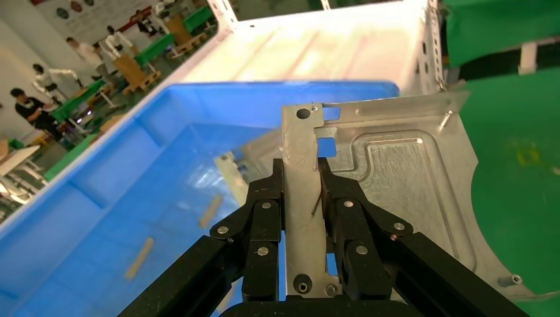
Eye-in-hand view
Taking depth into account, the surface at x=511, y=94 and the surface at x=523, y=227 are 32.4 centimetres apart.
The estimated depth of the surface at x=523, y=227 from the camera is 41.6 centimetres.
In this image, the depth of the surface at x=484, y=86 is roughly 64.2 centimetres.
